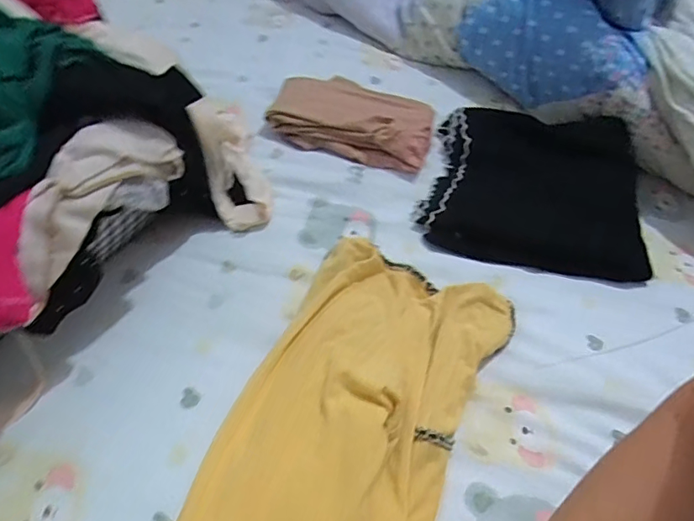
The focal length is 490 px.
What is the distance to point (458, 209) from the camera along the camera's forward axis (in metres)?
0.67

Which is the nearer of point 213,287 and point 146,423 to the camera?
point 146,423

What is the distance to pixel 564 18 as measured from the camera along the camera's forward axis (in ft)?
2.39

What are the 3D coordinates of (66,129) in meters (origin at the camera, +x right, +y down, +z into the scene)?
(-0.254, -0.118, 0.443)

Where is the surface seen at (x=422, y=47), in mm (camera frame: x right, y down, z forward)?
(141, -398, 916)

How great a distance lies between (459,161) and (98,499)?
23.73 inches

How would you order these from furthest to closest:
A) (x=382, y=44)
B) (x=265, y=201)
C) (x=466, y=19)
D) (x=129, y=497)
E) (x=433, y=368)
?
1. (x=382, y=44)
2. (x=466, y=19)
3. (x=265, y=201)
4. (x=433, y=368)
5. (x=129, y=497)

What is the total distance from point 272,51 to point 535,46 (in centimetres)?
46.1

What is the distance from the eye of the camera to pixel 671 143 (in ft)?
2.24

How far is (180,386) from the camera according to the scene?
0.48 metres

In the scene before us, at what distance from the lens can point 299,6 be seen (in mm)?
1021

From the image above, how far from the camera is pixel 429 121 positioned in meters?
0.77

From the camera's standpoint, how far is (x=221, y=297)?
558 mm

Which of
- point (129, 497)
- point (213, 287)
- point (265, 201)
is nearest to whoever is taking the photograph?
point (129, 497)

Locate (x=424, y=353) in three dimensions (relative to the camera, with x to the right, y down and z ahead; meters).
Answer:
(0.082, 0.097, 0.514)

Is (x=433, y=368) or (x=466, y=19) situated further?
(x=466, y=19)

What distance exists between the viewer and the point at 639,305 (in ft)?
1.98

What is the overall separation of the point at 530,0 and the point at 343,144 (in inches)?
14.71

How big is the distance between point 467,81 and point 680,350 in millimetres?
580

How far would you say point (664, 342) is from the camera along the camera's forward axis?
0.56 meters

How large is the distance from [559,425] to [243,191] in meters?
0.46

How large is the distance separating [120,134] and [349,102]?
0.42 meters
